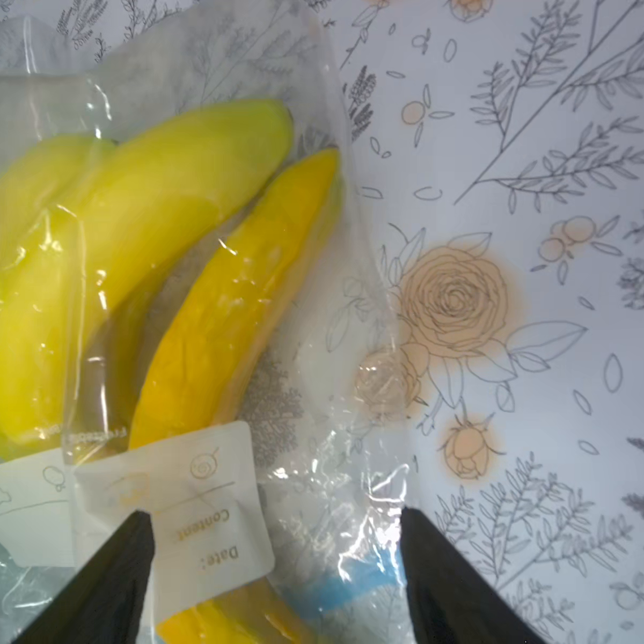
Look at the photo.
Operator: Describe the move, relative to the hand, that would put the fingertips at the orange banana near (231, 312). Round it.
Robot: left by 0.01 meters, then up by 0.03 meters, then forward by 0.05 meters
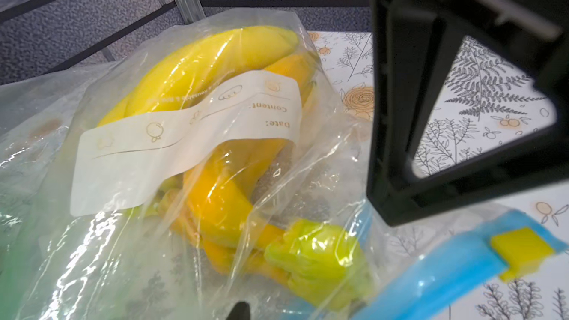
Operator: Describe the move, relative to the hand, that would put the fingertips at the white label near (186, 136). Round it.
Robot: left by 0.06 meters, then up by 0.02 meters, then forward by 0.08 meters
